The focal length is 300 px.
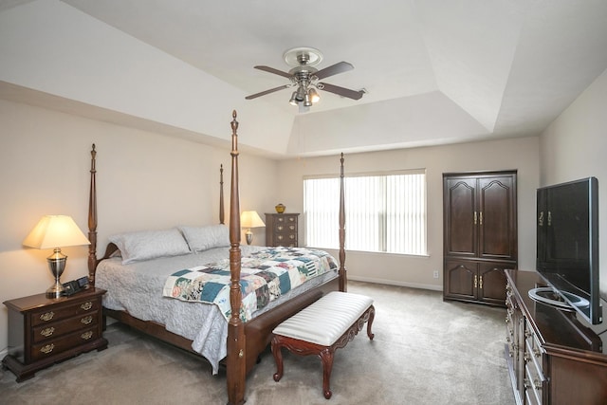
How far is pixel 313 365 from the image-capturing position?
2.74m

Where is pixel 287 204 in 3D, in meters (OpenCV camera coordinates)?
(-0.33, 0.04, 6.45)

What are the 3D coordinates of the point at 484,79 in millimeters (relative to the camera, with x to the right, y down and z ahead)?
(1495, -1020, 2520)

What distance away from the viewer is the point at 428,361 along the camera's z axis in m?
2.81

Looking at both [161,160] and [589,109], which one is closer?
[589,109]

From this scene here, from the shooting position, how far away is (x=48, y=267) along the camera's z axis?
10.1ft

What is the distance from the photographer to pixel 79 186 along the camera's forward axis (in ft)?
11.0

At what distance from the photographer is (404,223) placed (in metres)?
5.34

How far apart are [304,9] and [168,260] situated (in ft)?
9.24

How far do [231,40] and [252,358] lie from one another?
271 cm

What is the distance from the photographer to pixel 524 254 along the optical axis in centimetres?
439

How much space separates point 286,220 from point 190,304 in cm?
337

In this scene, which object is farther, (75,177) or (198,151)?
(198,151)

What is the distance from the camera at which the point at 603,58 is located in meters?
1.92

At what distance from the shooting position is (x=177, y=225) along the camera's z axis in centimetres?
437

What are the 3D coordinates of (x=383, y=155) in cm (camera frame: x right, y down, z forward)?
(142, -84, 540)

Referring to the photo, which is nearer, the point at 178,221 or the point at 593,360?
the point at 593,360

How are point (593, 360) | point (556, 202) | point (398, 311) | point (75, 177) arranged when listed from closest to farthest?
1. point (593, 360)
2. point (556, 202)
3. point (75, 177)
4. point (398, 311)

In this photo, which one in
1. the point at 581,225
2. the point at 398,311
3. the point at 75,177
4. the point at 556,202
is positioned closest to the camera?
the point at 581,225

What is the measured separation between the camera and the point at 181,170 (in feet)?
14.7

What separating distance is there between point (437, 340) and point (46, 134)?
4.58 metres

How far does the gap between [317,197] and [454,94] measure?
10.8 ft

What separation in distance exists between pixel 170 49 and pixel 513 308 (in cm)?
382
